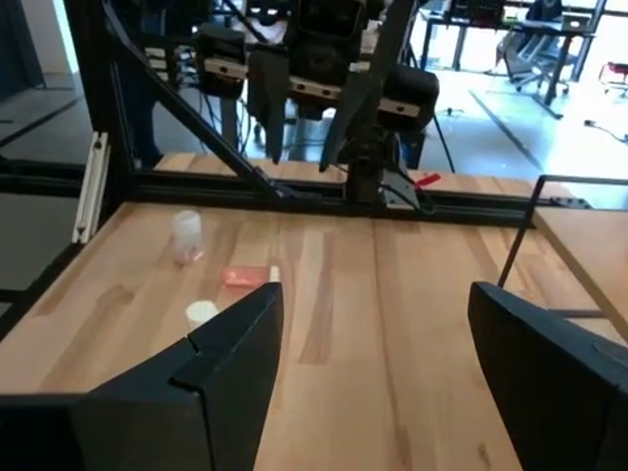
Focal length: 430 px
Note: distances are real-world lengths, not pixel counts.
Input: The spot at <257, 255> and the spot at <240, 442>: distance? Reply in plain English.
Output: Approximately 48.4cm.
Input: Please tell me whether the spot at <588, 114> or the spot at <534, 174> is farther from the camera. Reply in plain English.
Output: The spot at <588, 114>, by depth.
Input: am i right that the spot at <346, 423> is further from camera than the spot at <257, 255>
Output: No
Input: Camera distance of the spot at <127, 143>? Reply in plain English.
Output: It's roughly 61.1cm from the lens.
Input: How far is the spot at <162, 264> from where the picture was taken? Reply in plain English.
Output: The camera is 53.3cm from the spot at <162, 264>.
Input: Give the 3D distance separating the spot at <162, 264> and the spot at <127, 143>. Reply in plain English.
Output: Somewhere around 19.7cm.
